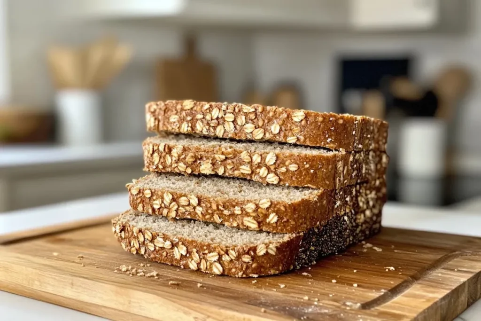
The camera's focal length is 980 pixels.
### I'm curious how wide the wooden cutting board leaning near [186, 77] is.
The wooden cutting board leaning near [186, 77]: about 0.7 feet.

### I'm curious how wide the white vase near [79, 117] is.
The white vase near [79, 117]: about 0.4 feet.

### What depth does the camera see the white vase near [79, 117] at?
It's about 9.5 feet away.

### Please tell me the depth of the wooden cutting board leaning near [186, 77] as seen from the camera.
I'd estimate 10.7 feet.

